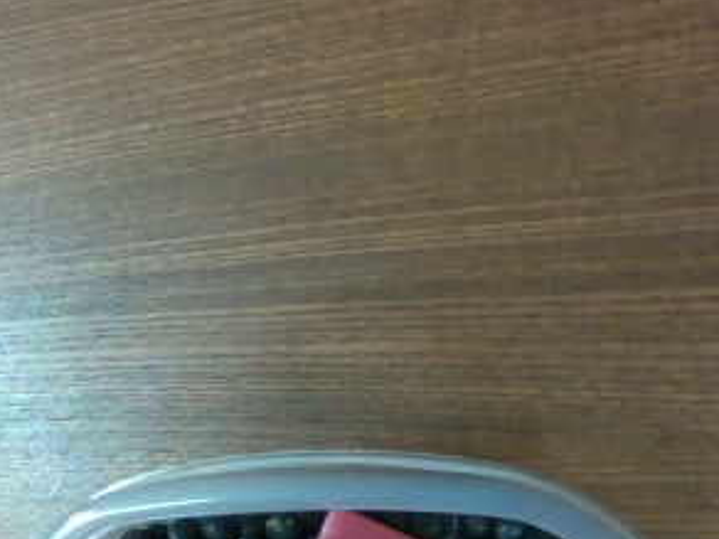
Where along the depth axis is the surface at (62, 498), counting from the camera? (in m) That's 0.270 meters.
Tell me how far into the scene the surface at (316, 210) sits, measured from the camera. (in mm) Its depth is about 266 millimeters.
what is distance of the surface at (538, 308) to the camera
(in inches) Around 9.8 inches.
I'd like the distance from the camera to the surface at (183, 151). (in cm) It's roughly 28.0 centimeters from the lens.
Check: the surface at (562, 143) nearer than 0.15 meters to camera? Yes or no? No.
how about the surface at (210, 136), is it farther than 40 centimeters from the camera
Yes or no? No.
